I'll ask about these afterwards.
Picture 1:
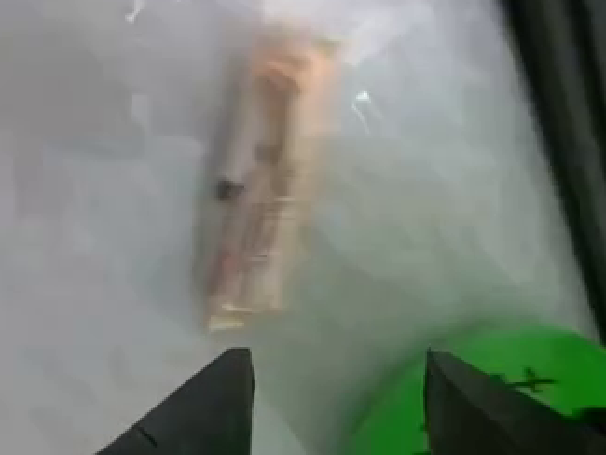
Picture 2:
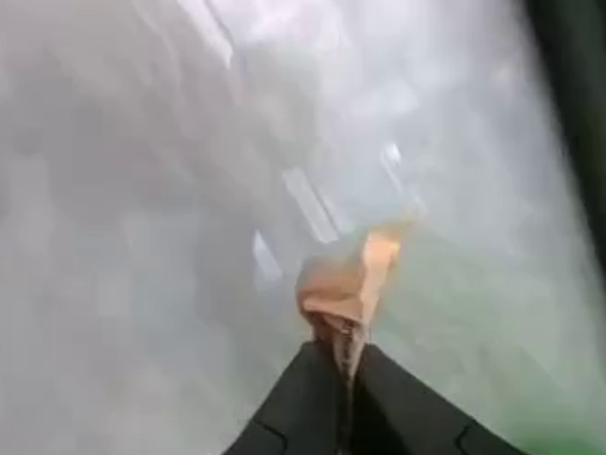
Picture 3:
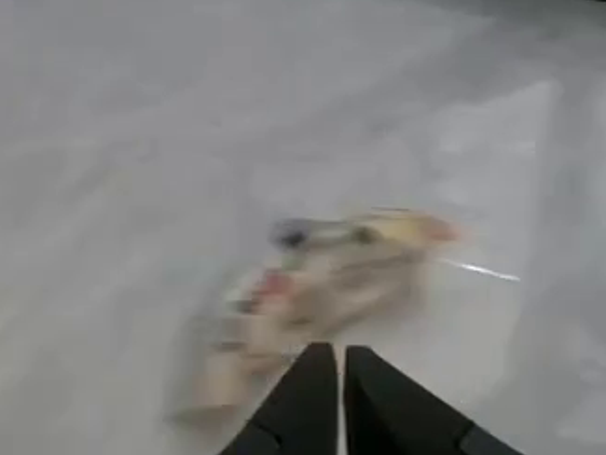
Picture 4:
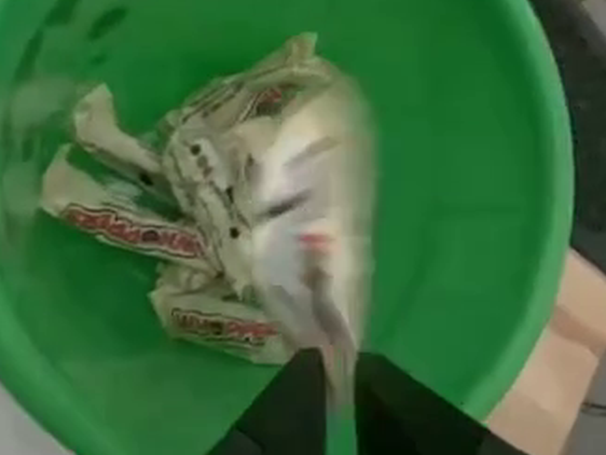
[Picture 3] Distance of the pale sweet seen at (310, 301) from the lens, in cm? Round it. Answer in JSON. {"value_cm": 15}
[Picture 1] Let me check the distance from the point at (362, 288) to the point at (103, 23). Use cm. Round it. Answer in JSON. {"value_cm": 12}
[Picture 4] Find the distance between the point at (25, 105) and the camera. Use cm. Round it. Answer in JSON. {"value_cm": 16}
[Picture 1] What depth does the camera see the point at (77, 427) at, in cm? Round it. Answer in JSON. {"value_cm": 19}
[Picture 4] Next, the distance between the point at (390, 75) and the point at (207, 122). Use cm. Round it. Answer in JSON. {"value_cm": 7}
